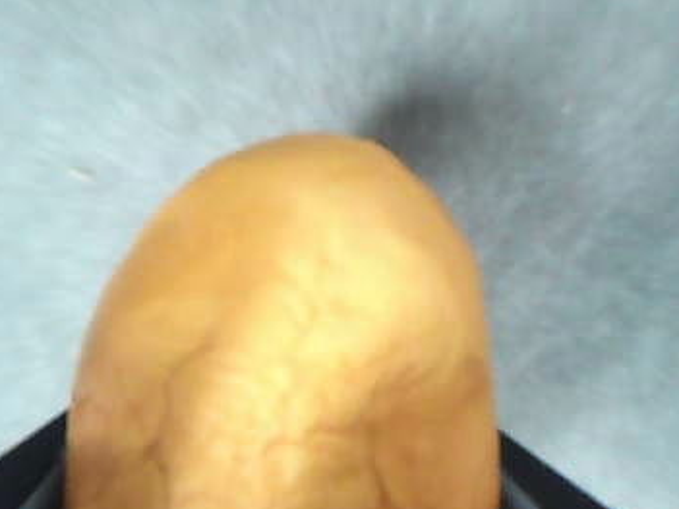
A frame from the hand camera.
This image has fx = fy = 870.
Need depth of the potato at 283,434 from the camera.
7.9 centimetres
How far from the camera would you say the spot at 163,99 is?
17.7 centimetres
Looking at this photo, what's the depth of the spot at 385,273?
8.9 centimetres
How far away from the viewer does the spot at 310,496 sit?
7.8 centimetres
I want to know how far the spot at 372,39 is from the camera.
17.2 centimetres
which one closer to camera, the spot at 161,389 or the spot at 66,80?
The spot at 161,389
I'd like the distance from the camera to the spot at 43,391.
18.8 centimetres
